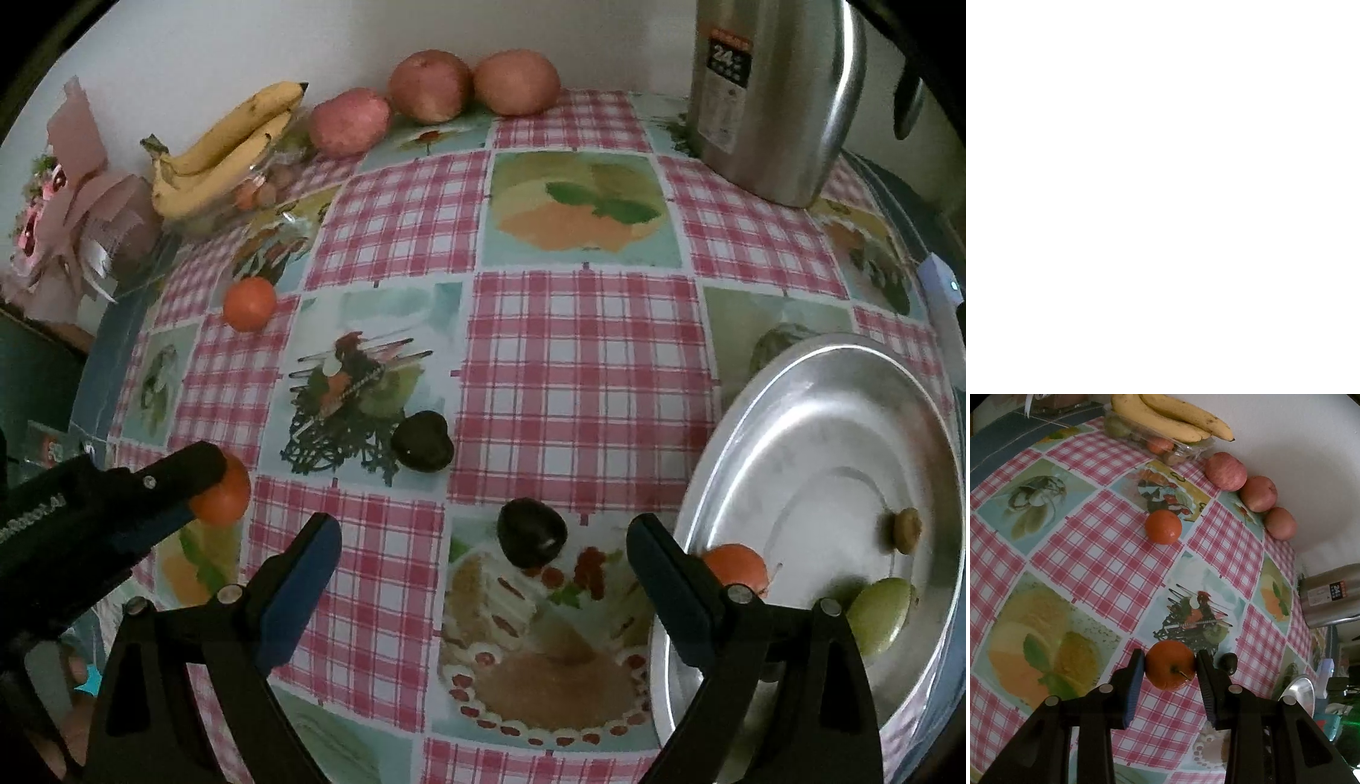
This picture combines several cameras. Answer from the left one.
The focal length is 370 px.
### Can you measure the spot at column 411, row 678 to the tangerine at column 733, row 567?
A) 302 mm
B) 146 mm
B

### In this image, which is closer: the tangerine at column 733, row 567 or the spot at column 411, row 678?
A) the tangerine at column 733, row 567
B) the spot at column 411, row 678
A

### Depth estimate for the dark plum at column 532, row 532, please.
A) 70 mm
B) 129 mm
B

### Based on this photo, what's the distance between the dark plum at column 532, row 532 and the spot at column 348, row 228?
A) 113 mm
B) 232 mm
B

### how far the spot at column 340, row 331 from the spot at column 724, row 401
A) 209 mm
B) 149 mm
A

